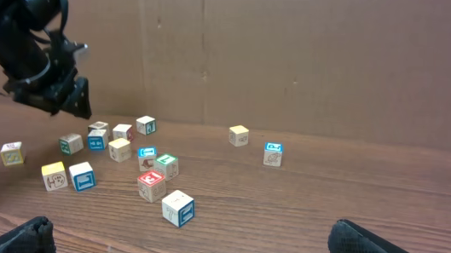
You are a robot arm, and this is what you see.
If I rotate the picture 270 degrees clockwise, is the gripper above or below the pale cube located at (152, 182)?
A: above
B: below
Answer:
A: above
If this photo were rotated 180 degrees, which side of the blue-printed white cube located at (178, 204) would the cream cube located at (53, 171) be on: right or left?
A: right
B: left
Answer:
A: right
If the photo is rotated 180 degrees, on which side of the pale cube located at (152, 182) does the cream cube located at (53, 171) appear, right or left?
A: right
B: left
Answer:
A: right
